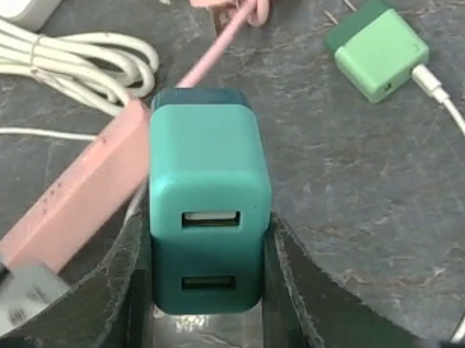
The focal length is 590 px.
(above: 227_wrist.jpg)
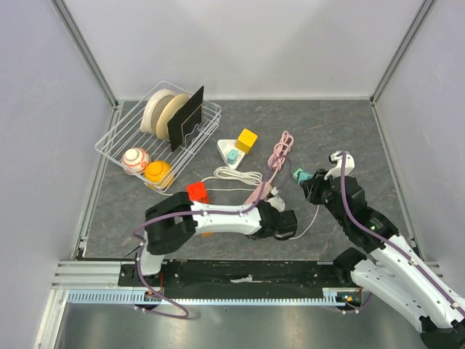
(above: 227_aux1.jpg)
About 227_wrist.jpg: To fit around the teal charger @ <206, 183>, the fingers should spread 0.026 m.
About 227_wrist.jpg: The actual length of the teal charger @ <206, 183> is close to 0.056 m.
